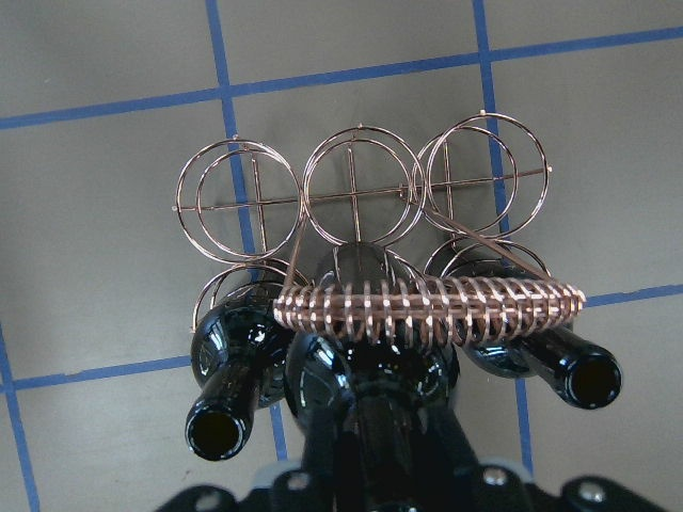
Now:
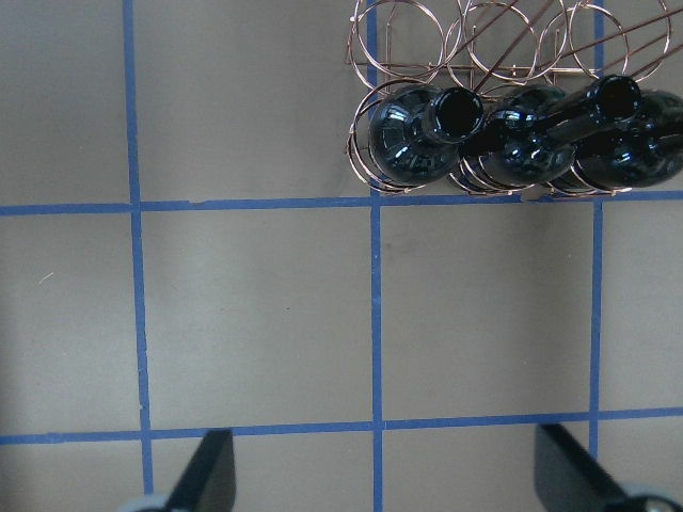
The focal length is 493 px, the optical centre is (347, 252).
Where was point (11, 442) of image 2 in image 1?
out of view
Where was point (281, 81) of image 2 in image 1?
[143, 235]
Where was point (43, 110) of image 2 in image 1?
out of view
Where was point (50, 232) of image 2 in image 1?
out of view
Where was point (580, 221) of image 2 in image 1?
hidden
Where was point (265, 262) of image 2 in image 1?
[155, 428]
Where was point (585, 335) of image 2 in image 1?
[514, 461]
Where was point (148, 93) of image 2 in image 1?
[3, 266]
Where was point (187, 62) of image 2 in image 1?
[39, 228]
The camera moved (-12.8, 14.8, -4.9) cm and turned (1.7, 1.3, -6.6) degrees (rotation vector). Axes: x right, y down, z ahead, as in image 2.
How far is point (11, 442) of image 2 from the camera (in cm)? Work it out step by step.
Match in image 1: out of view, so can't triangulate
Estimated depth ≈ 51.2 cm
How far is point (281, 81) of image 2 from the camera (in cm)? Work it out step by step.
Match in image 1: (143, 235)
Lens distortion: small
Without the rotation = (143, 235) rotated by (-1.7, -1.3, 6.6) degrees = (133, 225)
Parallax in x = 133 - 281 = -148 px
Pixels from centre = 133 - 347 = -214 px
Depth = (focal length × move right - pixels from centre × move ahead) / parallax = (493 × (-12.8) - (-214) × (-4.9)) / (-148) = (-6310.4 - 1048.6) / (-148) = -7359 / (-148) = 49.7 cm
